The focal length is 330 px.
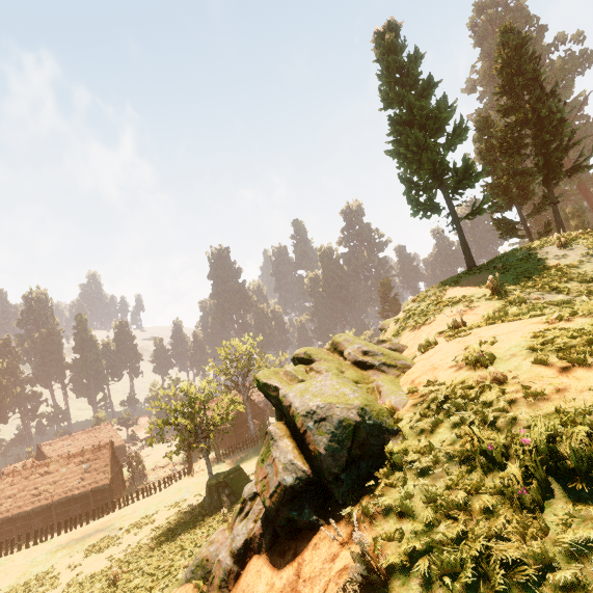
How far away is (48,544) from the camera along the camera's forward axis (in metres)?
30.1

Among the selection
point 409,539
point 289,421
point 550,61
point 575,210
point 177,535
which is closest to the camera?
point 409,539

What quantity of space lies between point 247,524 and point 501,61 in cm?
3226

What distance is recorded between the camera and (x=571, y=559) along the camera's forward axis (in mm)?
2758

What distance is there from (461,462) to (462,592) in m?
1.45

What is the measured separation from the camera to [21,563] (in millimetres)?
27488

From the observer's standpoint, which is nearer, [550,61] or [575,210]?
[575,210]

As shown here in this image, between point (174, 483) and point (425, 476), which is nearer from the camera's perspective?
point (425, 476)

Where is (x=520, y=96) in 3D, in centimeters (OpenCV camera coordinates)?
(1640, -1451, 2463)

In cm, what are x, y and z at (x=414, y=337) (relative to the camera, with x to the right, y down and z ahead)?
(475, 168, 1317)

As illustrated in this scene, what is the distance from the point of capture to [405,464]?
472cm

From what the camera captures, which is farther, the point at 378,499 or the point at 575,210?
the point at 575,210

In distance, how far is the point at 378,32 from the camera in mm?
21640

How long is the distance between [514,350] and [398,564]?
4.12m

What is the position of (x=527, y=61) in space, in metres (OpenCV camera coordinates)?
(16.17, -16.32, 23.73)

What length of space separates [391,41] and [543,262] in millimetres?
15723

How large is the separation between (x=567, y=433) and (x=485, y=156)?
118 ft

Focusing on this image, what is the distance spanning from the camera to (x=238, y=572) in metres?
5.97

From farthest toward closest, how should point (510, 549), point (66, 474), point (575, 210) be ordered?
1. point (575, 210)
2. point (66, 474)
3. point (510, 549)

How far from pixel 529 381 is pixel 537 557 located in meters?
2.58

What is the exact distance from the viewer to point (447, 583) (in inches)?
124

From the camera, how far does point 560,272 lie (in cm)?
1372

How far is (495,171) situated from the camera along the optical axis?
105ft
